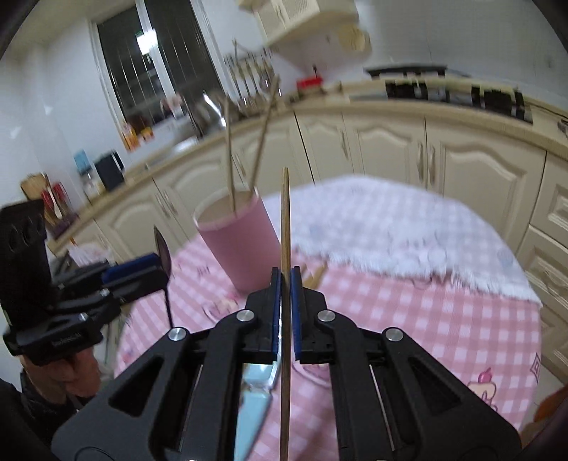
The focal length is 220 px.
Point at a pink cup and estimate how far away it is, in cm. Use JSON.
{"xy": [245, 245], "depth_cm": 22.7}
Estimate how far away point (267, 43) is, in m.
1.345
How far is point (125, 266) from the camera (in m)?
0.148
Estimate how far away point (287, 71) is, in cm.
157.8
